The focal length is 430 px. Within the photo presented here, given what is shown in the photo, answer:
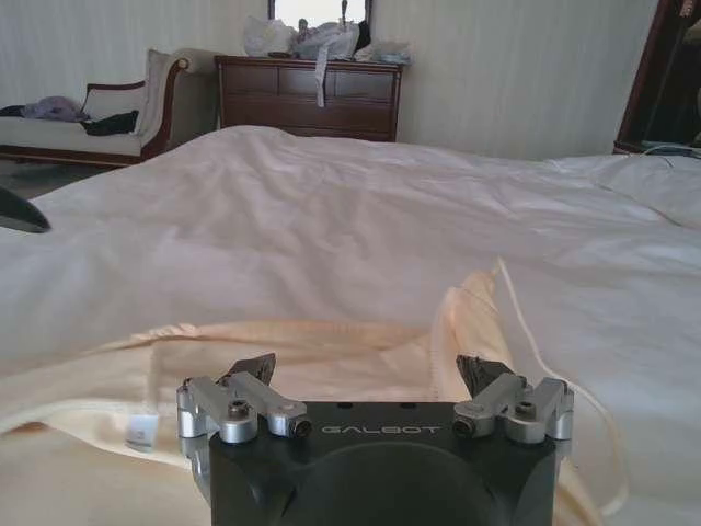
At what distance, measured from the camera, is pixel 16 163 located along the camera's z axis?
3.474m

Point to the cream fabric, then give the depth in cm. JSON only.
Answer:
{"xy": [330, 341], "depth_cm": 32.7}

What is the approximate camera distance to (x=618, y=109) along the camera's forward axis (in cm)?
298.8

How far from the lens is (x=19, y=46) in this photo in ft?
10.686

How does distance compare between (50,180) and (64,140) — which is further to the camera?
(50,180)

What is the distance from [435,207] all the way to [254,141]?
668mm

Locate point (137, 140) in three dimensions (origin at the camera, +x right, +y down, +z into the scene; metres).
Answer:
(-1.310, -0.787, 2.687)

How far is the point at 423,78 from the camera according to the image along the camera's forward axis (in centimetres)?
306.1

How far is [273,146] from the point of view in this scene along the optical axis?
1.181m

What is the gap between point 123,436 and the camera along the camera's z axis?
221 millimetres

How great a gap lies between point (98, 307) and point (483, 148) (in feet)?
10.595

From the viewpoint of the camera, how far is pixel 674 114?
2.812 meters

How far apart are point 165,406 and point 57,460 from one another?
0.060m

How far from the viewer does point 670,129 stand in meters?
2.845

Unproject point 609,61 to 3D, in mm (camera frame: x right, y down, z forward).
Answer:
(1793, -1383, 2883)

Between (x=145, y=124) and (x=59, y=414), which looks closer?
(x=59, y=414)

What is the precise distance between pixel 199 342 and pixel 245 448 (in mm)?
169

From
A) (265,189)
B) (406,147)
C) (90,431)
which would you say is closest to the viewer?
(90,431)
